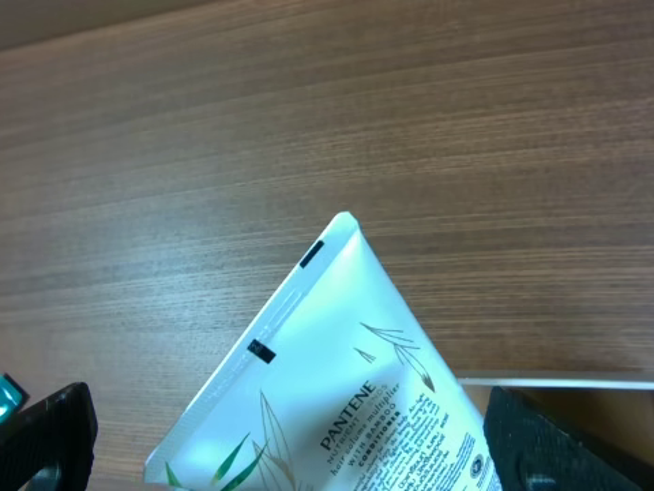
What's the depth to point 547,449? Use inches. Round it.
about 3 inches
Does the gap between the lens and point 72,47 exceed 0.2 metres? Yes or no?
yes
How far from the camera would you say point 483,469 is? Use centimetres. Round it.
about 15 centimetres
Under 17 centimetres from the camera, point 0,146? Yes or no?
no
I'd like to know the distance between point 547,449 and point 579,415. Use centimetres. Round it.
about 21 centimetres
